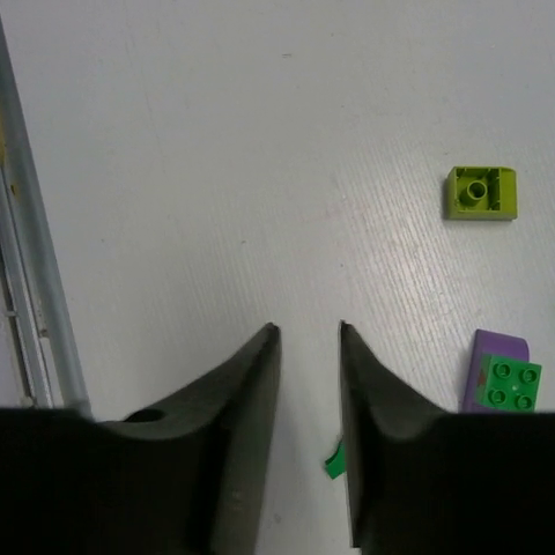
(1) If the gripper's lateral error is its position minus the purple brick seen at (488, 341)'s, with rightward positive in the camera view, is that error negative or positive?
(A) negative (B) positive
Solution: (A) negative
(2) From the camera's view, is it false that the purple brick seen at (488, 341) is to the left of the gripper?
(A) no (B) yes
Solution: (B) yes
